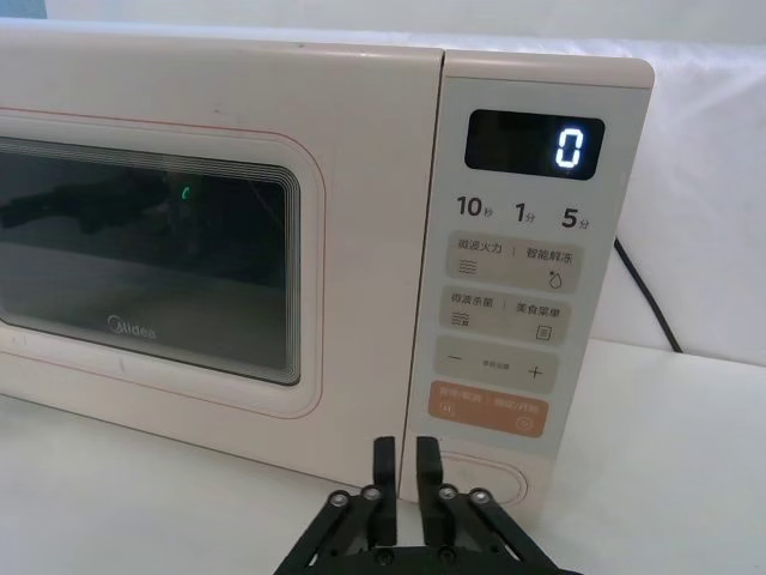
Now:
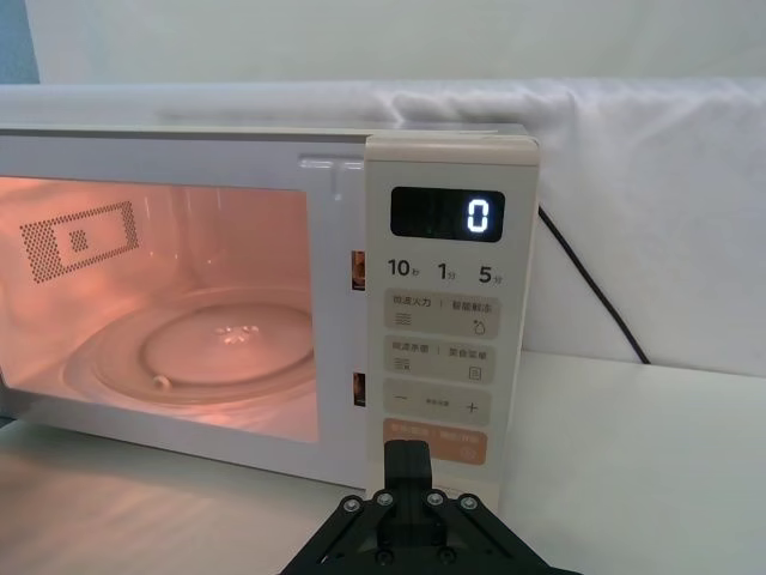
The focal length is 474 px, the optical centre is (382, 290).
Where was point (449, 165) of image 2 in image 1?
[543, 86]
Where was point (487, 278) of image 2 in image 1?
[572, 222]
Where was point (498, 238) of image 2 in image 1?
[590, 176]
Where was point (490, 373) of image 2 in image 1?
[561, 333]
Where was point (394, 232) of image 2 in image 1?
[468, 165]
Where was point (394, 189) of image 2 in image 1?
[474, 113]
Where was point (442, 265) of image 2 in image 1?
[520, 205]
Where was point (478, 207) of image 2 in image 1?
[570, 138]
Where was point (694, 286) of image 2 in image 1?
[740, 273]
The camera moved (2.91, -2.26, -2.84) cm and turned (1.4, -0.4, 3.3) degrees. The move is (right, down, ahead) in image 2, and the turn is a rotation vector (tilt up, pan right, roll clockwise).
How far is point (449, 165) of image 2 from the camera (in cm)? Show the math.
In image 1: (543, 86)
Lens distortion: small
Corrected for the turn = (543, 86) rotated by (-1.4, 0.4, -3.3) degrees = (533, 90)
Parallax in x = 533 - 449 = 84 px
Pixels from centre = 533 - 382 = 151 px
Depth = (focal length * move right - pixels from centre * move ahead) / parallax = (474 * 2.91 - 151 * (-2.84)) / 84 = (1379.34 - (-428.84)) / 84 = 1808.18 / 84 = 21.5 cm
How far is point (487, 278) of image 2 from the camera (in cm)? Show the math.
In image 1: (572, 222)
Lens distortion: small
Corrected for the turn = (572, 222) rotated by (-1.4, 0.4, -3.3) degrees = (571, 223)
Parallax in x = 571 - 487 = 84 px
Pixels from centre = 571 - 382 = 189 px
Depth = (focal length * move right - pixels from centre * move ahead) / parallax = (474 * 2.91 - 189 * (-2.84)) / 84 = (1379.34 - (-536.76)) / 84 = 1916.1 / 84 = 22.8 cm
